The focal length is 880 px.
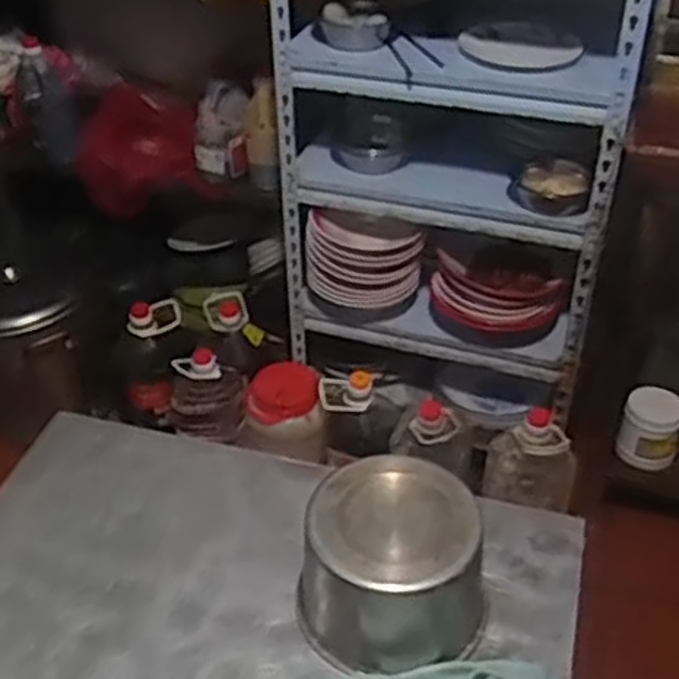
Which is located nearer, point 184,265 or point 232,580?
point 232,580

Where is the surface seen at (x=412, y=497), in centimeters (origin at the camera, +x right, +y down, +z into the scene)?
(6.4, 13.8, 77.1)

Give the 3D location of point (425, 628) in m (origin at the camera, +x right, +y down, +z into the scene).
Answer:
(0.075, 0.252, 0.772)

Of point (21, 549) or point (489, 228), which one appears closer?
point (21, 549)

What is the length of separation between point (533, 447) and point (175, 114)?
107.8cm

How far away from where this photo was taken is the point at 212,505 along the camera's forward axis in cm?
92.6

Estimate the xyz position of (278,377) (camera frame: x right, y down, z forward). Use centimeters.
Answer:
(-13.2, 8.1, 188.4)

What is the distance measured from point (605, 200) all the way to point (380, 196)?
16.08 inches

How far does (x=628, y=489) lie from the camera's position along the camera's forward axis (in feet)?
6.31

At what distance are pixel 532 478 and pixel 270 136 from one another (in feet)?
2.97

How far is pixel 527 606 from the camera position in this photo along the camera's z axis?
2.701 feet

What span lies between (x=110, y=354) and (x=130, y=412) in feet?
0.54

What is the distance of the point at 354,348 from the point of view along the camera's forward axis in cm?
193.7

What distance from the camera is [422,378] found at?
1984 mm

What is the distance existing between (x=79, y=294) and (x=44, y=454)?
1.32m

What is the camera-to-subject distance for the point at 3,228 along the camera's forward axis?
2152 millimetres

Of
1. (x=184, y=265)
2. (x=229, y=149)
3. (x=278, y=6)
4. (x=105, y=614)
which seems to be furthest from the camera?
(x=184, y=265)

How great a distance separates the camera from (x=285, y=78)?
1.58m

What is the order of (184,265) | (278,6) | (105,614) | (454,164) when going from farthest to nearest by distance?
(184,265), (454,164), (278,6), (105,614)

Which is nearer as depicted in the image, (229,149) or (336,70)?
(336,70)

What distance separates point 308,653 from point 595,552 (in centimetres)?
130.9

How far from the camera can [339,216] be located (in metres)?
1.72

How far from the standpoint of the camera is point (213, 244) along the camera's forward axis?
2290 millimetres
